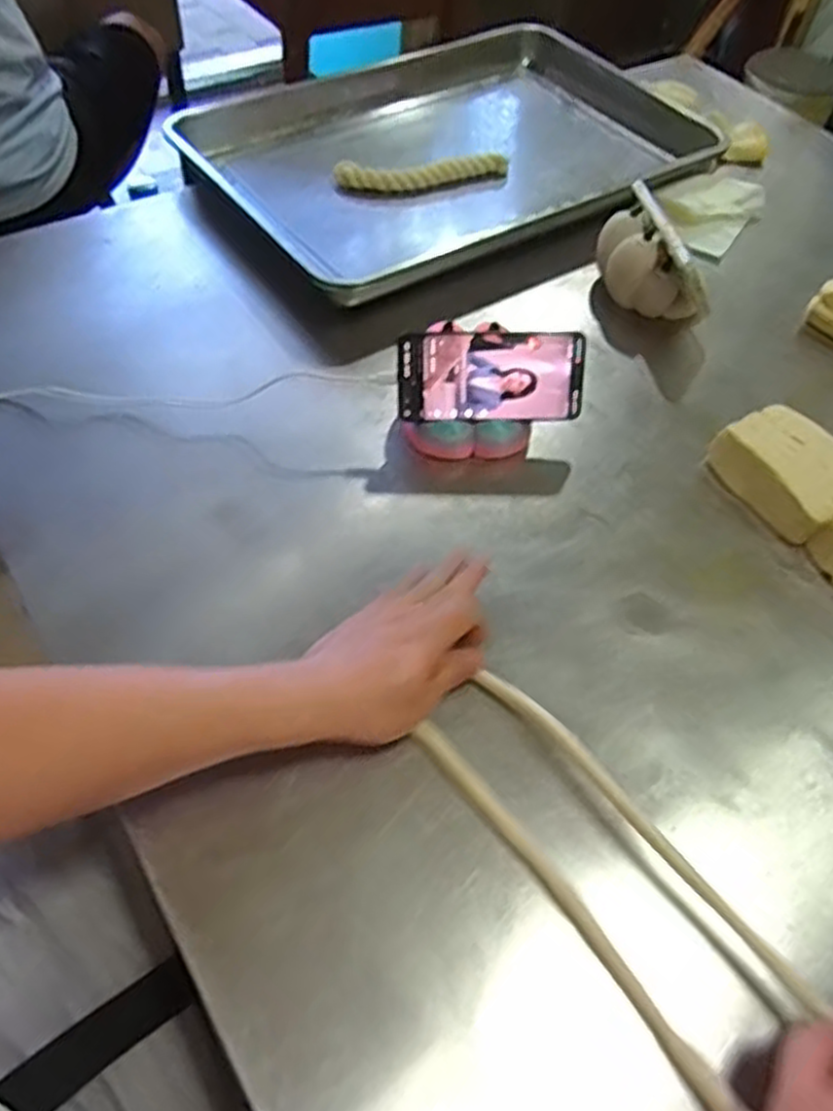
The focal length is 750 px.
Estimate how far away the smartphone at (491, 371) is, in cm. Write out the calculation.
Edges: (397, 376), (584, 376)
Real span across the line of sight: about 16.2 cm
Span in pixels = 584 - 397 = 187 px
Distance from the camera = focal length * real span / span in pixels = 750 * 16.2 / 187 = 65.0 cm
